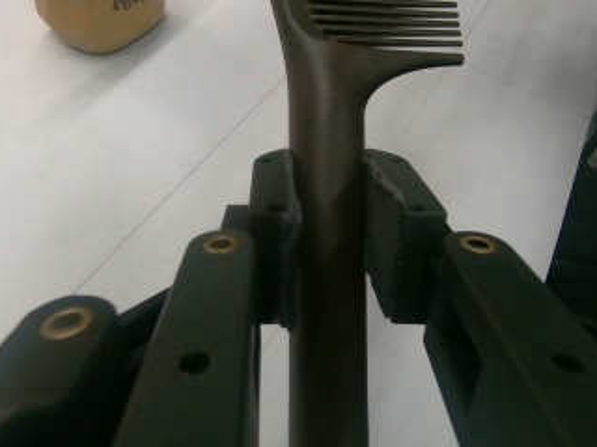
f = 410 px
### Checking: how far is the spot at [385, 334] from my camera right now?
approx. 7.8 inches

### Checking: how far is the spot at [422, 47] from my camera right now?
approx. 4.1 inches

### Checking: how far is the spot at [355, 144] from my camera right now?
approx. 4.0 inches

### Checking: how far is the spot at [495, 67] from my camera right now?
approx. 12.2 inches

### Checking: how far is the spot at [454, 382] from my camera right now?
approx. 2.8 inches

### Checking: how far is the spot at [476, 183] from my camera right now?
approx. 9.9 inches

